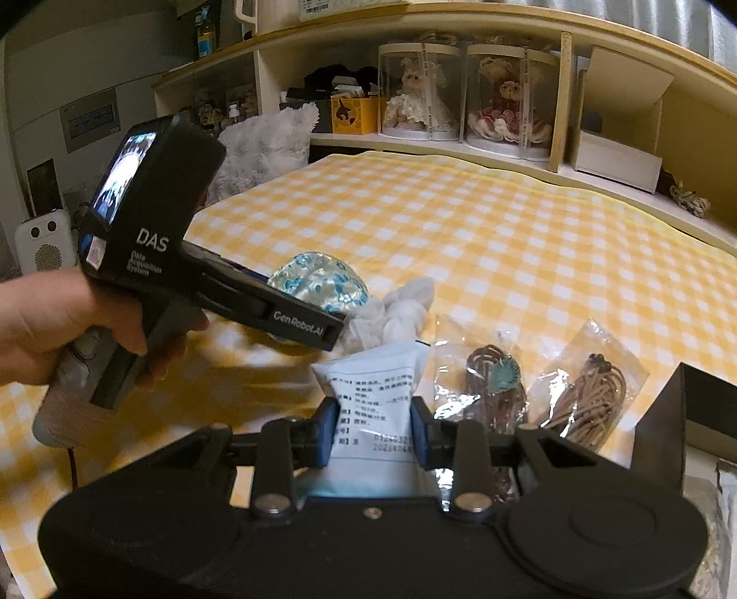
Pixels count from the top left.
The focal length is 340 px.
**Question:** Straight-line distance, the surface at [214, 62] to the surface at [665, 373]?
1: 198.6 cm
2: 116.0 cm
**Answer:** 2

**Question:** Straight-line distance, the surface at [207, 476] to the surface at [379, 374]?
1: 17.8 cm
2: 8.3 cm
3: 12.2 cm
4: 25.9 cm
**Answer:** 2

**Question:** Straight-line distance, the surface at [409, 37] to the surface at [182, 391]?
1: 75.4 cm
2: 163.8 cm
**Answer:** 1

